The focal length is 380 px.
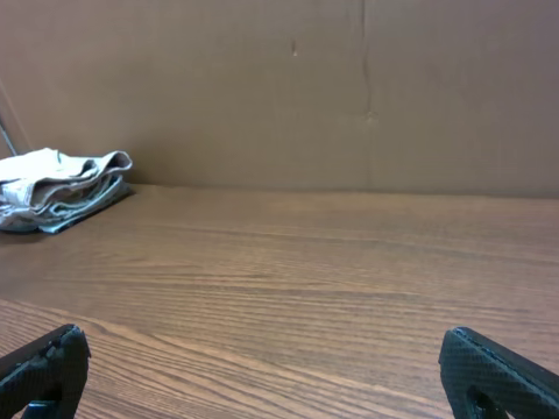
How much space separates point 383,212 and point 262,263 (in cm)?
20.7

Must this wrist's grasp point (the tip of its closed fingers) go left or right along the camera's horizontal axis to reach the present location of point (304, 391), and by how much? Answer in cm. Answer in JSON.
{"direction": "right", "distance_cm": 2.4}

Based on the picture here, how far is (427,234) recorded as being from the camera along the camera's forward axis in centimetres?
49.9

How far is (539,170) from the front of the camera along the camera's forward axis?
53.8 centimetres

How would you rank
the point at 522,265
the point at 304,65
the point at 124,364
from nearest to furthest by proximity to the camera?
the point at 124,364 → the point at 522,265 → the point at 304,65

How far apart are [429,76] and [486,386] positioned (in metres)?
0.518

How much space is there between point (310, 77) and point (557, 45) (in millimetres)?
306

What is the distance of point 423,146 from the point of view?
573 millimetres

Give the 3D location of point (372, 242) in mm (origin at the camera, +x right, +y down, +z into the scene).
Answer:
(120, 43, 496)

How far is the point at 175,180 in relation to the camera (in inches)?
30.58

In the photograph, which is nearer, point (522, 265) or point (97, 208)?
point (522, 265)

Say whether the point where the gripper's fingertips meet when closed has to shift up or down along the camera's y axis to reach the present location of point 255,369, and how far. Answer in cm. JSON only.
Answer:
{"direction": "down", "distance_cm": 10.5}

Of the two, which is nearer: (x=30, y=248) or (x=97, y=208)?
(x=30, y=248)

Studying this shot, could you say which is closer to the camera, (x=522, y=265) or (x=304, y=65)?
(x=522, y=265)

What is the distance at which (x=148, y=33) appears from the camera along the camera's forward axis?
2.052 feet

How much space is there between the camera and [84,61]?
70.2 centimetres

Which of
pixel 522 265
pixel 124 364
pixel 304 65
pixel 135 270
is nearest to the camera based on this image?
pixel 124 364

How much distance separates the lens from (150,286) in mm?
458

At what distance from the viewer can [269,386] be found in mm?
310

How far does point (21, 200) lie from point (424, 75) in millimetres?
627

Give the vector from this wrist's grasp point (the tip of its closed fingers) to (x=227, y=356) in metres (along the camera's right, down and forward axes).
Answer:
(-0.043, 0.101, 0.250)

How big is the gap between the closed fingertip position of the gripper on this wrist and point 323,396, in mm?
235

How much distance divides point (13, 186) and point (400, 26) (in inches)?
24.36

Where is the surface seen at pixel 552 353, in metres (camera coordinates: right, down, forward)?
(0.221, 0.116, 0.313)

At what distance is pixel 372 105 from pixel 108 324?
1.499 feet

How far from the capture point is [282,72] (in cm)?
58.2

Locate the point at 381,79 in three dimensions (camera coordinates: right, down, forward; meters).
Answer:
(0.145, -0.185, 0.542)
